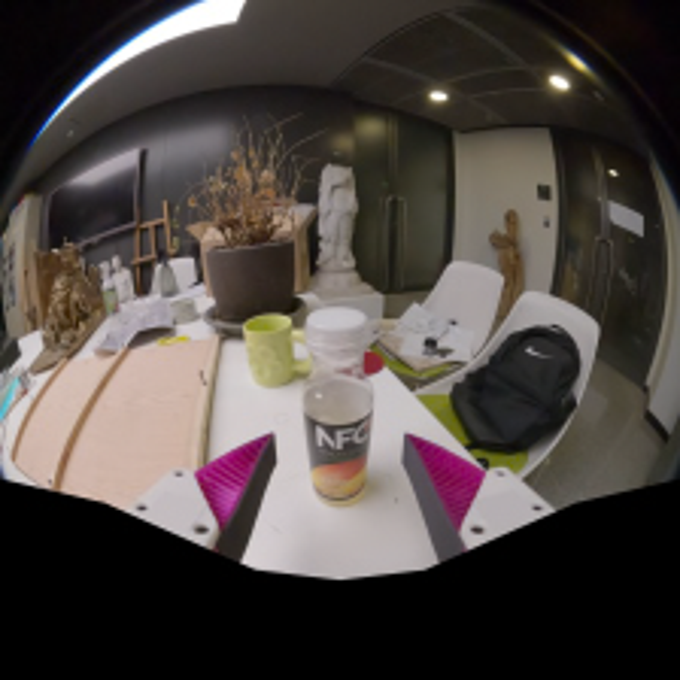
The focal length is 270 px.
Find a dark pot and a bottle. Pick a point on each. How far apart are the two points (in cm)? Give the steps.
Dark pot: pixel (250, 280), depth ≈ 54.1 cm
Bottle: pixel (335, 396), depth ≈ 17.9 cm
Gap in the image plane ≈ 25.3 cm
Depth gap = 54.1 - 17.9 = 36.2 cm
Distance = √(gap in the image plane² + depth gap²) = √(25.3² + 36.2²) = 44.2 cm
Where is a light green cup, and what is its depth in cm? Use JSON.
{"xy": [271, 338], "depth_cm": 37.9}
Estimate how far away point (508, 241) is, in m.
2.571
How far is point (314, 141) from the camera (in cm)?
227.0
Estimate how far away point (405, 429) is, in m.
0.331
